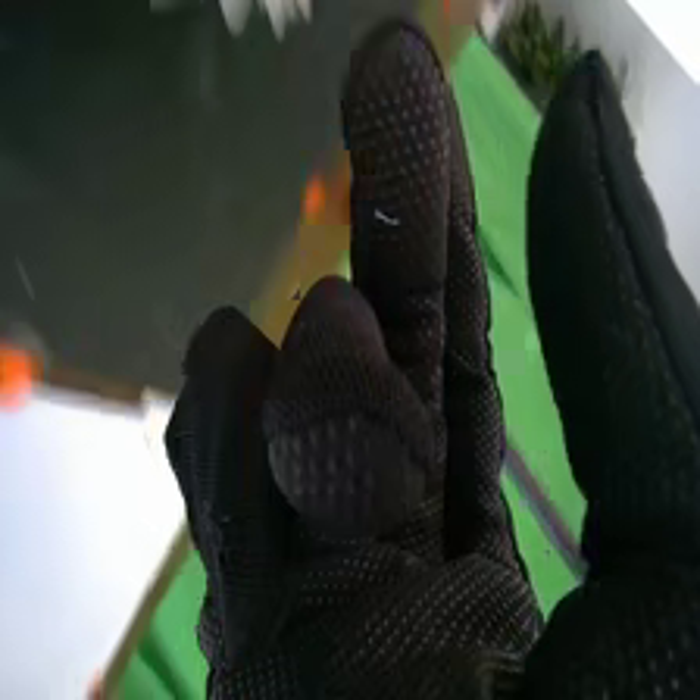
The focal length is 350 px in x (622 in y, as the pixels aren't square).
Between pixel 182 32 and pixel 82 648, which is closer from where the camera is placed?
pixel 182 32

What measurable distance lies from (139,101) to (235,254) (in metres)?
0.089

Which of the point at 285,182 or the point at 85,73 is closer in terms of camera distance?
the point at 85,73

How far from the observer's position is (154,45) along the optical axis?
12.0 centimetres

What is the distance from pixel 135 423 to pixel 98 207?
0.305ft

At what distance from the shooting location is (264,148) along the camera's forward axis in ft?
0.631

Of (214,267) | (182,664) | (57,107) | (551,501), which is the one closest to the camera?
(57,107)

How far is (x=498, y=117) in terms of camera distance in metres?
1.316

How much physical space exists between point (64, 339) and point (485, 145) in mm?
1373

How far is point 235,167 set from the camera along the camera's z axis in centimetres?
17.9

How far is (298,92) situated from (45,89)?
0.397 feet

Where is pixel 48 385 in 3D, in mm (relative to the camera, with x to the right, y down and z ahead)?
(-120, 9, 138)

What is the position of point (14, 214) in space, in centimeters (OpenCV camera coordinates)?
(-10.1, -2.2, 10.4)

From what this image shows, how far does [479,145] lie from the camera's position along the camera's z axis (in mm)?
1298

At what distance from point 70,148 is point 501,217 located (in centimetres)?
130.9

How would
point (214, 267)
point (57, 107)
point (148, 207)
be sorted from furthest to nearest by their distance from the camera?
point (214, 267)
point (148, 207)
point (57, 107)

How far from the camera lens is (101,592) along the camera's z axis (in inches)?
9.59

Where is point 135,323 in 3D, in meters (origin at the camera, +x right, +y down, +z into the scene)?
(-0.102, -0.006, 0.164)

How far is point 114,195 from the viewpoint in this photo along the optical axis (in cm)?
12.9

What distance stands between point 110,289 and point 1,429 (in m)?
0.045

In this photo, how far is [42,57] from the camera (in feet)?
0.315

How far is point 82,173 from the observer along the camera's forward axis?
11.6 cm
